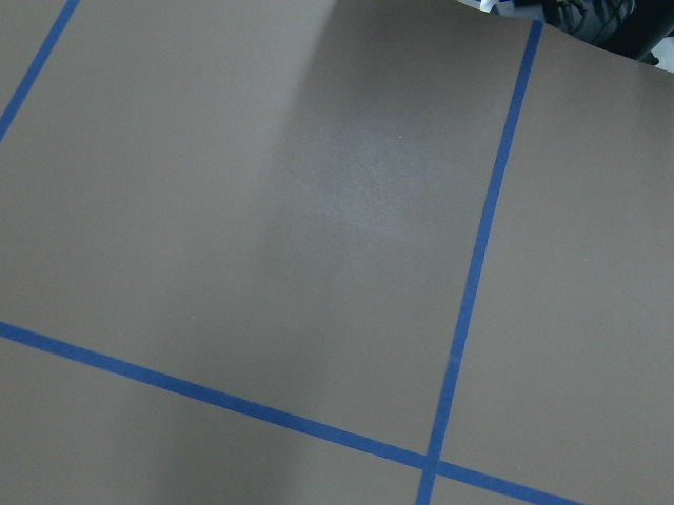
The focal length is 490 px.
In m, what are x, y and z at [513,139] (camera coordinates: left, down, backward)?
(-0.156, -0.099, -0.429)

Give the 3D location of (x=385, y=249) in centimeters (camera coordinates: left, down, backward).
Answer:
(-4.0, -0.1, -39.6)

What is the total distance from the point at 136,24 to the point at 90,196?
161 mm

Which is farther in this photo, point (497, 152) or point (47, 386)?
point (497, 152)

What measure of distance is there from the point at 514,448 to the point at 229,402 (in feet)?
0.71

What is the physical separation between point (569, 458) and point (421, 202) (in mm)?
229

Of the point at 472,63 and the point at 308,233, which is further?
the point at 472,63

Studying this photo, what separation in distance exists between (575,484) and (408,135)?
0.31m

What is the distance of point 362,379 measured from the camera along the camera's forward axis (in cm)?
37.0

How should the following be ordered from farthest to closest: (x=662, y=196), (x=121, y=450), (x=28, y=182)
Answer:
(x=662, y=196), (x=28, y=182), (x=121, y=450)

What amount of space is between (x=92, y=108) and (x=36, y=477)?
0.930 ft

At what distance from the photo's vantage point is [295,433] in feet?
1.17

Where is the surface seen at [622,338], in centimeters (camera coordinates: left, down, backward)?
(-23.4, 7.2, -39.6)

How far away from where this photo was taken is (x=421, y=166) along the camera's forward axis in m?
0.41

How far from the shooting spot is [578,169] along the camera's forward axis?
428 millimetres

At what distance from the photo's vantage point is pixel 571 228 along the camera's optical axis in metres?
0.41

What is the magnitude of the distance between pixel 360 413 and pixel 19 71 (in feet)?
1.30

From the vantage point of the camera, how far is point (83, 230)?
1.240 ft

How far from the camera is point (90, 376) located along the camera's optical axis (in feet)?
1.16

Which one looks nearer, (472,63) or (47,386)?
(47,386)

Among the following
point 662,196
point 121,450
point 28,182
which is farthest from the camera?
point 662,196

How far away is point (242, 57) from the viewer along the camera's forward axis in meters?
0.42

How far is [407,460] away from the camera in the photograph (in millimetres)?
359
